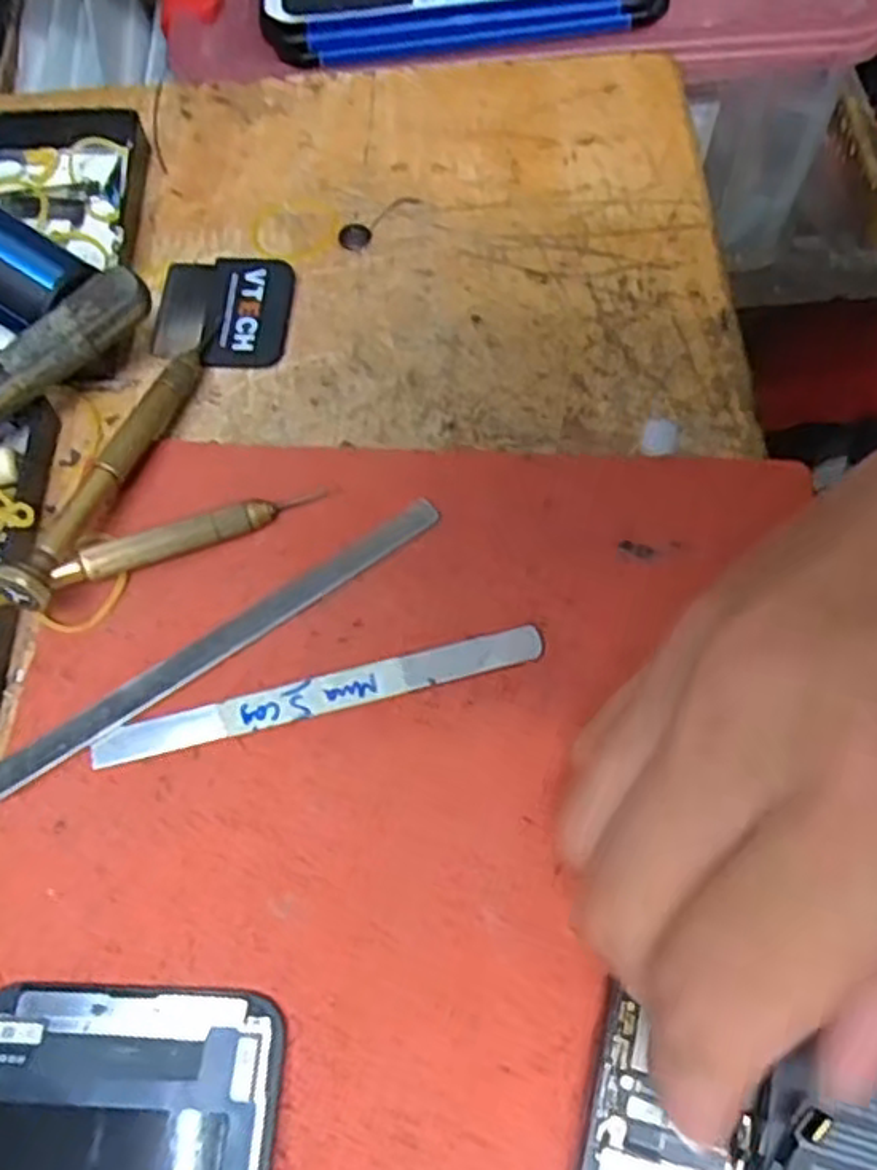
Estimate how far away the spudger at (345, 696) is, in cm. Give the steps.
Opposite edges: (91, 752), (543, 639)
Real span parallel to the image plane ≈ 11.6 cm
Span in pixels = √((543 - 91)² + (752 - 639)²) = 466 px
Focal length ≈ 910 px
Distance from the camera = focal length × real span / span in pixels = 910 × 11.6 / 466 = 22.7 cm
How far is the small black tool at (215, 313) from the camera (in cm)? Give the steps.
Opposite edges: (157, 313), (291, 313)
Real span parallel to the image plane ≈ 4.2 cm
Span in pixels = 291 - 157 = 134 px
Distance from the camera = focal length × real span / span in pixels = 910 × 4.2 / 134 = 28.5 cm
